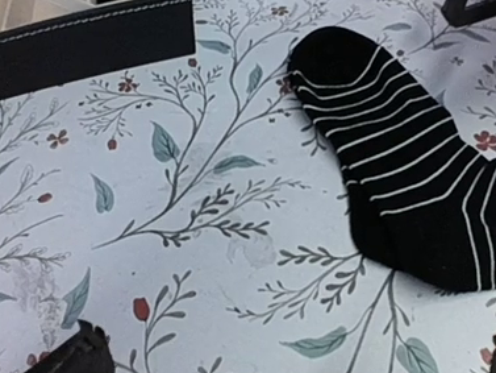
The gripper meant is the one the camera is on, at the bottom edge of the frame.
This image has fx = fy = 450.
How far to go forward till I'm level with the sock at pixel (x=446, y=204)? Answer: 0.123 m.
My fingers vs the sock at pixel (x=446, y=204): how far apart, left to right? Answer: 0.077 m to the right.
